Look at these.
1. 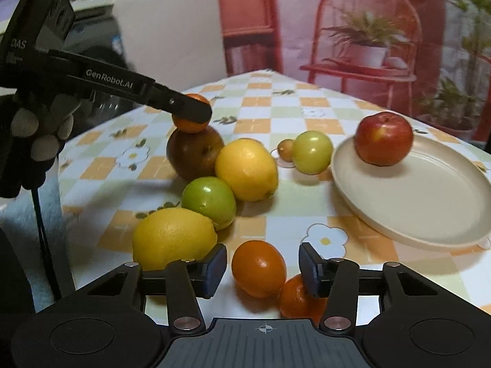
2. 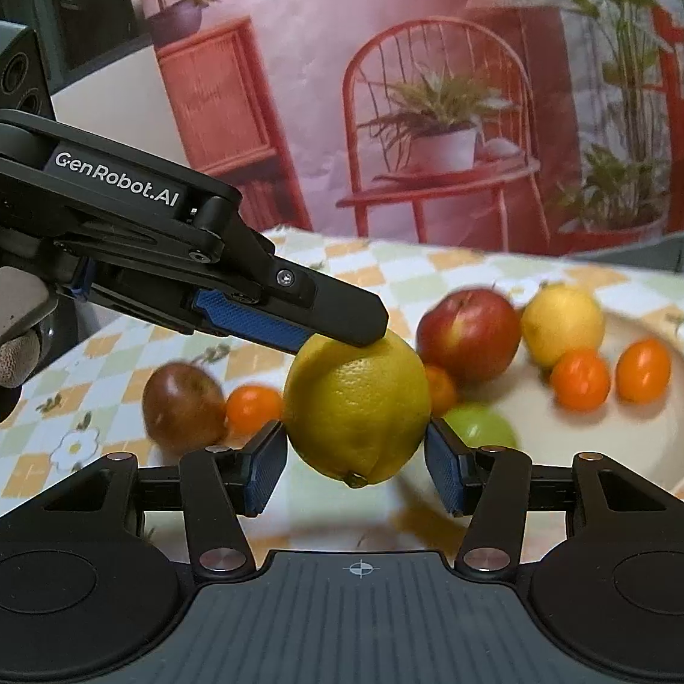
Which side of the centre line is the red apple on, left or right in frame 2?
right
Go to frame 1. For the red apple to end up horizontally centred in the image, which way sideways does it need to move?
left
